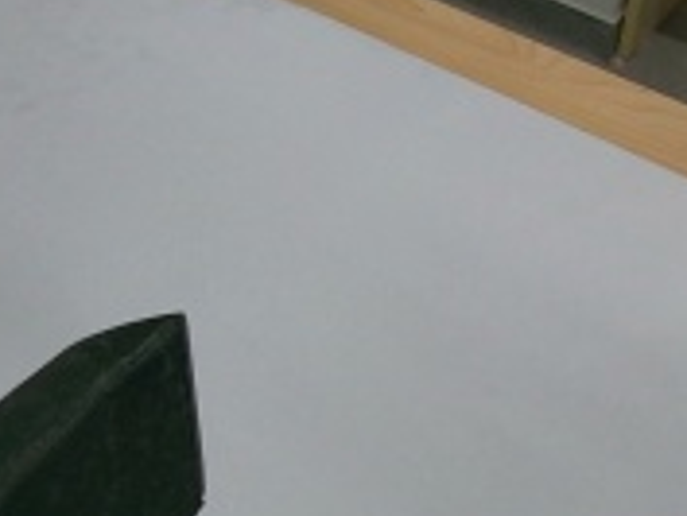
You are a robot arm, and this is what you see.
(1) In terms of distance from the camera, by what margin does the spot at pixel (436,102) exceed the spot at pixel (417,347)?
A: 18.9cm B: 6.4cm C: 11.0cm D: 32.4cm
Solution: C: 11.0cm
(2) In terms of distance from the camera, by what margin does the spot at pixel (397,29) exceed the spot at pixel (269,153)?
A: 10.7cm B: 16.1cm
Solution: A: 10.7cm
(3) In terms of distance from the camera, by what margin does the spot at pixel (211,21) exceed the spot at pixel (21,475)?
A: 43.5cm B: 17.3cm C: 69.1cm D: 27.4cm
Solution: A: 43.5cm
(4) How far back from the lens is the spot at pixel (630,110)?
A: 5.4cm B: 23.0cm C: 47.2cm D: 11.2cm
Solution: C: 47.2cm
(5) Could you tell me how far apart the spot at pixel (630,110) and the spot at pixel (417,347) really are?
A: 22.7cm B: 2.8cm C: 11.3cm D: 5.7cm
Solution: A: 22.7cm
(6) Give me the direct distance from the spot at pixel (269,153) to the spot at pixel (397,29).
A: 15.7cm B: 7.7cm
Solution: A: 15.7cm
